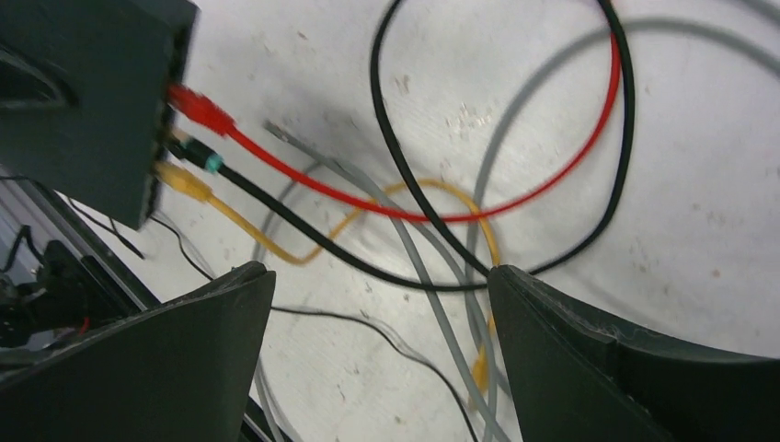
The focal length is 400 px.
Operator: you're the gripper. is the red plug seen at 190,103 less than 10 centimetres from your fingertips? (yes/no)
Robot: no
Operator: how far ahead of the gripper tips is the yellow plug seen at 177,177 along its axis
[cm] Leave out the unit.
Robot: 9.1
Operator: How far sideways must you move the gripper to be aligned with the yellow plug seen at 177,177 in cm? Leave out the unit. Count left as positive.
Robot: +12.3
